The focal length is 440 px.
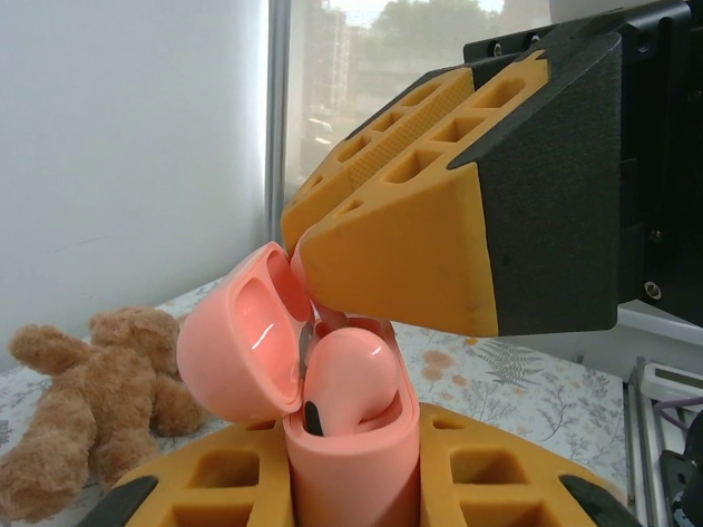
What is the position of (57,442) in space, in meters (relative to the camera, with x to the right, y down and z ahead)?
(-0.226, 0.138, 0.332)

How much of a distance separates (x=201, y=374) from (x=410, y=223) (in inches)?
1.69

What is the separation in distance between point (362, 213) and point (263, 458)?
0.149 ft

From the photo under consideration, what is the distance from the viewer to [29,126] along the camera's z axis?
54.3cm

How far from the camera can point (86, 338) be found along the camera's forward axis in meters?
0.672

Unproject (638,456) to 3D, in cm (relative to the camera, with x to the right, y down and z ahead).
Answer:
(33.7, 22.6, 51.1)

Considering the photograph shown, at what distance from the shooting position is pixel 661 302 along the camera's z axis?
4.14 inches

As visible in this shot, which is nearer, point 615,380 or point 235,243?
point 615,380

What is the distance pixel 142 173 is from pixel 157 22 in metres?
0.226

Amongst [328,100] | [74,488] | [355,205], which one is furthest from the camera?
[328,100]

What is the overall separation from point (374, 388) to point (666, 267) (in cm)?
7.9

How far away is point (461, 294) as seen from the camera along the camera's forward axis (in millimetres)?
82

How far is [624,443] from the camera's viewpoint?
526 mm

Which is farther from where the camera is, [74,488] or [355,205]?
[74,488]

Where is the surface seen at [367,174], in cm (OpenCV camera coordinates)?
(0.4, -2.2, 11.0)

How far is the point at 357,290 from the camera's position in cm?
9.0

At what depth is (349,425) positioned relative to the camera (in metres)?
0.067

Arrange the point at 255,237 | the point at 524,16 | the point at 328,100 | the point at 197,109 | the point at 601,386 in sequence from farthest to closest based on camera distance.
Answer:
the point at 255,237 → the point at 328,100 → the point at 197,109 → the point at 524,16 → the point at 601,386

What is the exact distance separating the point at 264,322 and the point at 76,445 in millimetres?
362

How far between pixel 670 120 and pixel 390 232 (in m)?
0.063

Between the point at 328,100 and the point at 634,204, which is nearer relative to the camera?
the point at 634,204

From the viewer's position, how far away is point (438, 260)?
0.080m

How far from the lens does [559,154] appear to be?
0.076 m
